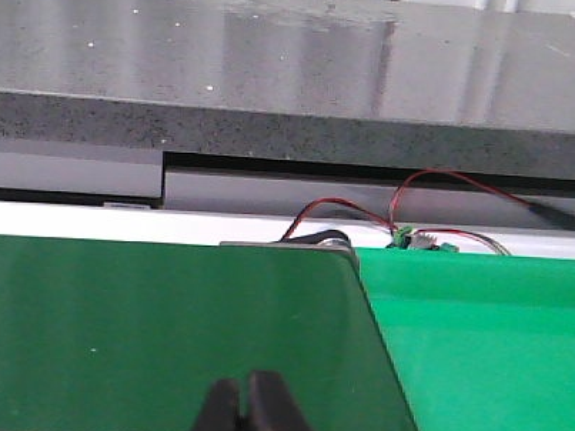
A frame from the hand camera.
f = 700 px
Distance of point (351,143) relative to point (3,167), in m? 0.273
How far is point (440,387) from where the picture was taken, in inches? 15.8
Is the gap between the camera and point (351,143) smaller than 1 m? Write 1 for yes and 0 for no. 1
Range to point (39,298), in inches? 12.7
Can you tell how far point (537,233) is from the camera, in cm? 60.4
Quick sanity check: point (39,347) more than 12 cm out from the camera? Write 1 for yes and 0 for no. 1
